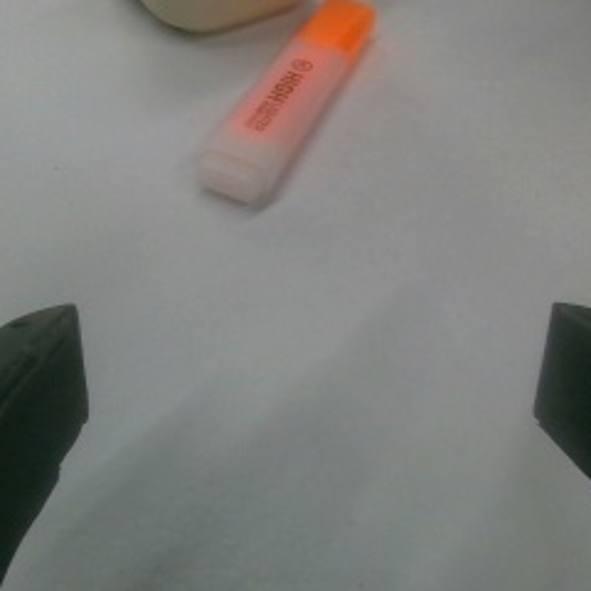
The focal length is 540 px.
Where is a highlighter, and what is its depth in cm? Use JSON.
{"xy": [289, 102], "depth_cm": 17.9}
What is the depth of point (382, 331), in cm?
14.6
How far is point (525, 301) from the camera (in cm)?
15.5
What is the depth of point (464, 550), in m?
0.116
